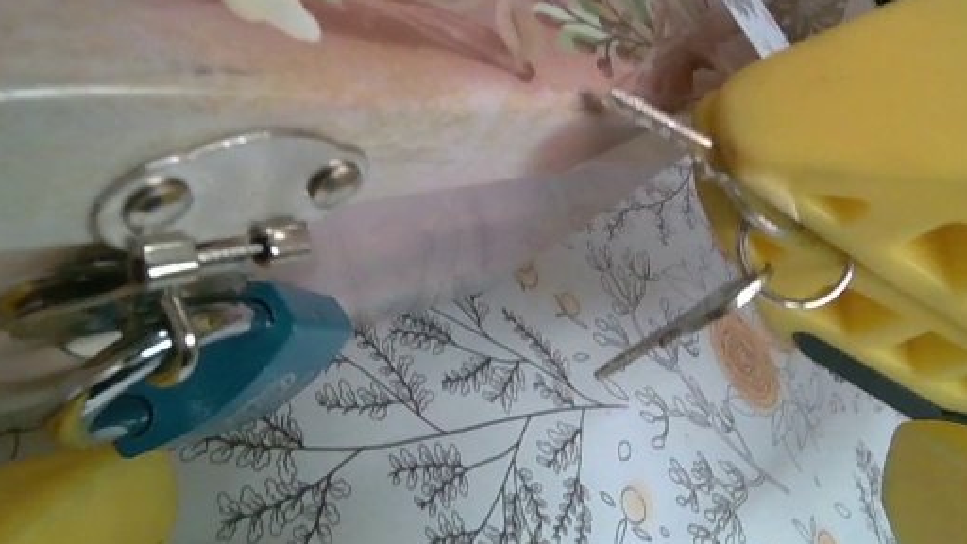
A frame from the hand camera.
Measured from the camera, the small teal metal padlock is 8.4 centimetres away.
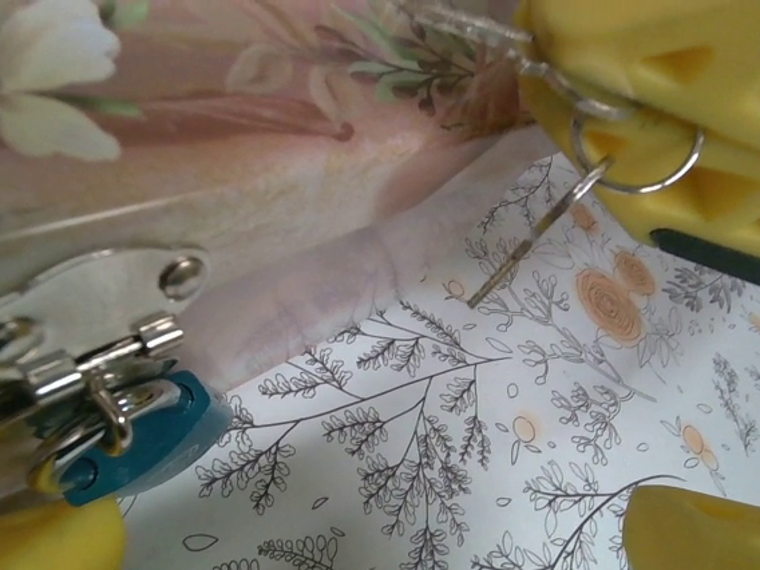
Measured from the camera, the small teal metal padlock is 7.7 centimetres away.
